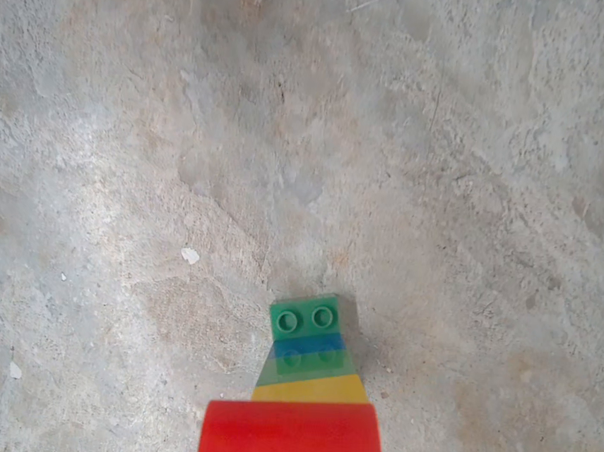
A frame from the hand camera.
Camera-to-point at (475,242) range? Tell me briefly.
=> Somewhere near 23.4 centimetres.
Distance of the point at (237,177) from the lens? Tell me briefly.
=> 23.8 centimetres or so.
How far off is the point at (182,93) from whoever took this picture? Tell me briefly.
=> Roughly 24.0 centimetres from the viewpoint.
does the point at (6,447) exceed 10 centimetres in distance from the camera
=> Yep
distance camera the point at (554,132)
Answer in a sentence.
=> The point at (554,132) sits about 23.5 centimetres away.
need distance the point at (182,93) to the point at (6,447)
Tell me briefly.
=> 19.7 centimetres or so.
From the camera, how far is the point at (49,355)? Answer in a sentence.
=> It's 23.8 centimetres away.
